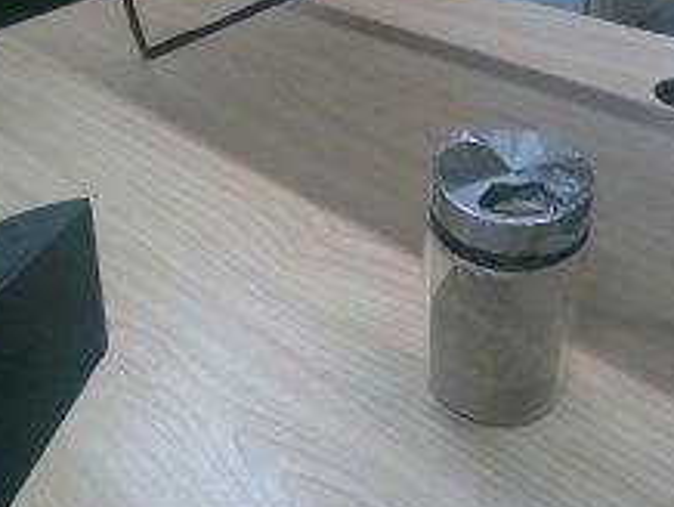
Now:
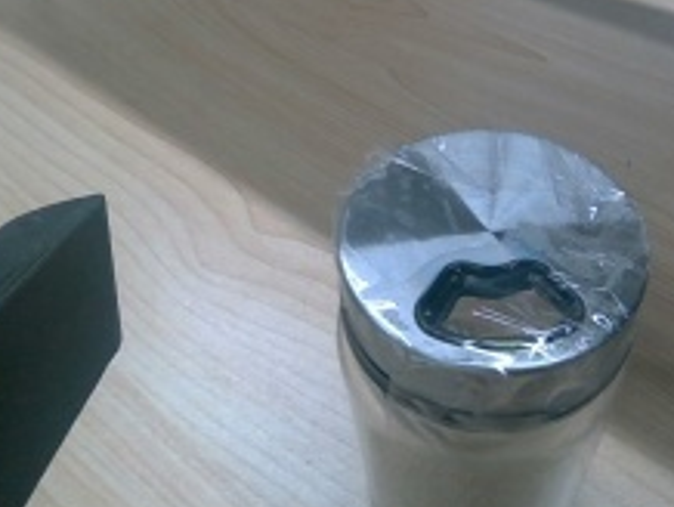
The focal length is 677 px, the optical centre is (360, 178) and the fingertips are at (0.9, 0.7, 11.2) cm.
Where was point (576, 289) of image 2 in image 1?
[559, 194]
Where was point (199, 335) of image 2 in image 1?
[301, 297]
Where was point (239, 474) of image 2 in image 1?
[338, 375]
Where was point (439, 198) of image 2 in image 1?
[486, 157]
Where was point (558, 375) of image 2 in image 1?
[550, 229]
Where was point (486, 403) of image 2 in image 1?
[515, 246]
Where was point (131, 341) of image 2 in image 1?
[252, 300]
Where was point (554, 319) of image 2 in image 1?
[548, 205]
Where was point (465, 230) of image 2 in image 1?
[501, 171]
